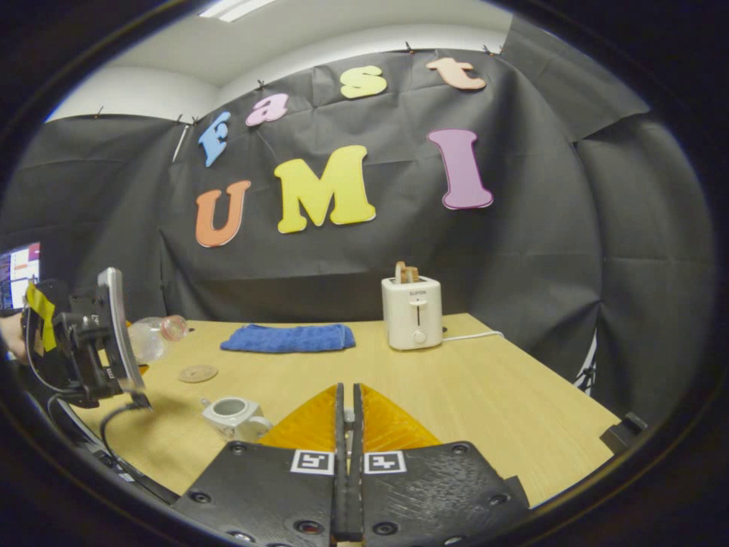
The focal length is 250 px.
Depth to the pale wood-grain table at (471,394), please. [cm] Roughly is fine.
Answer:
29
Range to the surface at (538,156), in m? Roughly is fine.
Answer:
0.53
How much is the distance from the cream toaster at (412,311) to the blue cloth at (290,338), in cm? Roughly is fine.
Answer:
32
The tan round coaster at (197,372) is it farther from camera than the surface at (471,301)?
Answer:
no
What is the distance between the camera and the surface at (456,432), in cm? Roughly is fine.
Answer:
21
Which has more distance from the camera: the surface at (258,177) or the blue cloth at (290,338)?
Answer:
surface at (258,177)
